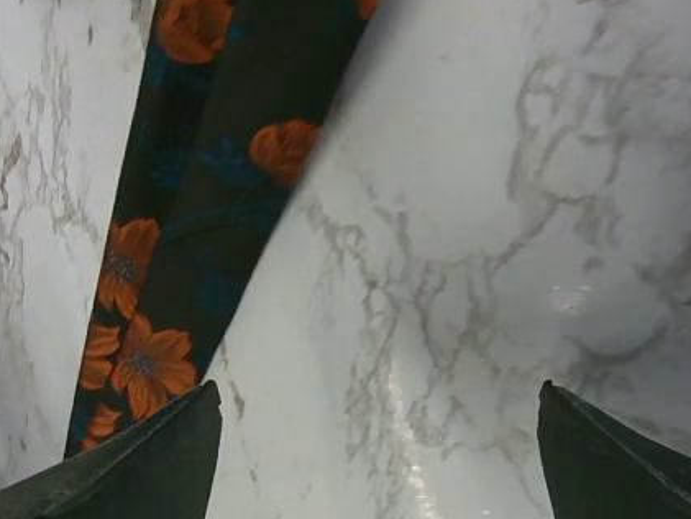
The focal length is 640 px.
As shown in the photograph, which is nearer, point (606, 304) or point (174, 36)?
point (606, 304)

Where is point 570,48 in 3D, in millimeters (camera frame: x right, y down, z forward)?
(52, -48, 148)

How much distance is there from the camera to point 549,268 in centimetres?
15.3

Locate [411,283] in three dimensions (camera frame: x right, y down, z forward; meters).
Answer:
(0.019, 0.007, 0.179)

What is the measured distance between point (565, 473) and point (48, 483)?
91 mm

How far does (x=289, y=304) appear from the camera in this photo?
8.25 inches

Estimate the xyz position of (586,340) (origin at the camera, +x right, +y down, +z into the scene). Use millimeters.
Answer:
(57, 19, 148)

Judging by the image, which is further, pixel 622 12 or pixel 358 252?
pixel 358 252

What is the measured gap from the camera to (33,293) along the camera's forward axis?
0.319m

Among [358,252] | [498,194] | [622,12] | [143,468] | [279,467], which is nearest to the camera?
[143,468]

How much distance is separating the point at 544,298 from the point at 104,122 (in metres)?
0.197

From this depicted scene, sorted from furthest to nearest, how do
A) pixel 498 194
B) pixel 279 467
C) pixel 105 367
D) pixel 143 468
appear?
pixel 105 367, pixel 279 467, pixel 498 194, pixel 143 468

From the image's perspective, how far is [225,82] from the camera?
177mm

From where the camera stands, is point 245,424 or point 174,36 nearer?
point 174,36

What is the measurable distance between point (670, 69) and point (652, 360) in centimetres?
6.3

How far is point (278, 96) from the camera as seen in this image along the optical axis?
0.589 ft

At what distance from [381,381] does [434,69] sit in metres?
0.088

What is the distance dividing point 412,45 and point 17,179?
0.753ft

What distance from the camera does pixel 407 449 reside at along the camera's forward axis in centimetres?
18.2

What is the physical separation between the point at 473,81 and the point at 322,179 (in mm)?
56

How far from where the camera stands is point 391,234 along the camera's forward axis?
0.183 m

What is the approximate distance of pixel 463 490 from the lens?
0.171 meters

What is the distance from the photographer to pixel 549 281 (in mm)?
153
